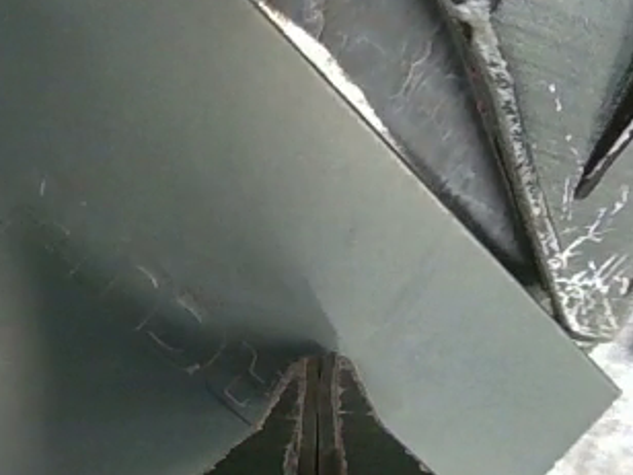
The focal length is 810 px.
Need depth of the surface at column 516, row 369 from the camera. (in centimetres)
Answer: Approx. 17.0 centimetres.
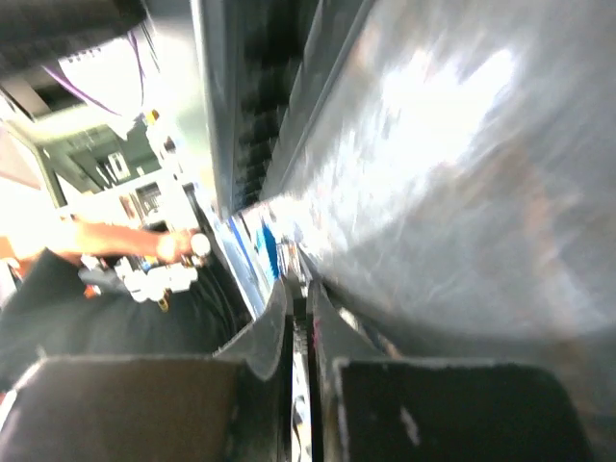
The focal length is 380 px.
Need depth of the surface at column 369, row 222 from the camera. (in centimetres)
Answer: Approx. 8.1 centimetres.
